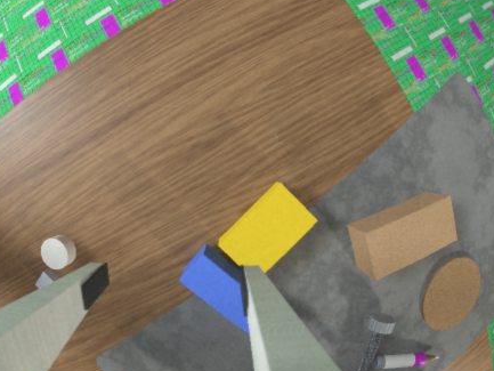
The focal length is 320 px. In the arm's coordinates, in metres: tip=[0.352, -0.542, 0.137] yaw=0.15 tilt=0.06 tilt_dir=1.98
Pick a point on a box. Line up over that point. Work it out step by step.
Box: pixel (403, 234)
Spot straight below the gripper: (197, 226)
Error right in the picture: about 0.180 m
Error up in the picture: about -0.008 m
Picture right, in the arm's axes = (cos(yaw), sin(yaw)) = (cos(0.15), sin(0.15)) = (0.989, 0.149)
Picture up, in the arm's axes = (-sin(yaw), cos(yaw)) = (-0.149, 0.989)
Move = error right * picture right + error up * picture up = 0.180 * (0.989, 0.149) + (-0.008) * (-0.149, 0.989) = (0.179, 0.019) m
New position = tip + move = (0.352, -0.542) + (0.179, 0.019) = (0.531, -0.523) m
Distance to move = sqrt(0.179^2 + 0.019^2) = 0.180 m
Lined up to begin with (within 0.02 m)? 0.180 >= 0.02, so no
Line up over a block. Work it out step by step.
Block: pixel (216, 284)
Spot straight below the gripper: (197, 226)
Error right in the picture: about 0.018 m
Error up in the picture: about -0.043 m
Picture right, in the arm's axes = (cos(yaw), sin(yaw)) = (cos(0.15), sin(0.15)) = (0.989, 0.149)
Picture up, in the arm's axes = (-sin(yaw), cos(yaw)) = (-0.149, 0.989)
Move = error right * picture right + error up * picture up = 0.018 * (0.989, 0.149) + (-0.043) * (-0.149, 0.989) = (0.024, -0.040) m
New position = tip + move = (0.352, -0.542) + (0.024, -0.040) = (0.376, -0.582) m
Distance to move = sqrt(0.024^2 + (-0.040)^2) = 0.047 m
Lined up to begin with (within 0.02 m)? 0.047 >= 0.02, so no
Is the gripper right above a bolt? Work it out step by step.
Bolt: pixel (379, 328)
Spot straight below the gripper: (197, 226)
Error right in the picture: about 0.176 m
Error up in the picture: about -0.107 m
Picture right, in the arm's axes = (cos(yaw), sin(yaw)) = (cos(0.15), sin(0.15)) = (0.989, 0.149)
Picture up, in the arm's axes = (-sin(yaw), cos(yaw)) = (-0.149, 0.989)
Move = error right * picture right + error up * picture up = 0.176 * (0.989, 0.149) + (-0.107) * (-0.149, 0.989) = (0.190, -0.080) m
New position = tip + move = (0.352, -0.542) + (0.190, -0.080) = (0.542, -0.622) m
Distance to move = sqrt(0.190^2 + (-0.080)^2) = 0.206 m
Lined up (within 0.02 m)? 0.206 >= 0.02, so no
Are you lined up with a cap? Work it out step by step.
Cap: pixel (58, 251)
Spot straight below the gripper: (197, 226)
Error right in the picture: about -0.135 m
Error up in the picture: about -0.025 m
Picture right, in the arm's axes = (cos(yaw), sin(yaw)) = (cos(0.15), sin(0.15)) = (0.989, 0.149)
Picture up, in the arm's axes = (-sin(yaw), cos(yaw)) = (-0.149, 0.989)
Move = error right * picture right + error up * picture up = -0.135 * (0.989, 0.149) + (-0.025) * (-0.149, 0.989) = (-0.130, -0.045) m
New position = tip + move = (0.352, -0.542) + (-0.130, -0.045) = (0.222, -0.587) m
Distance to move = sqrt((-0.130)^2 + (-0.045)^2) = 0.138 m
Lined up (within 0.02 m)? 0.138 >= 0.02, so no
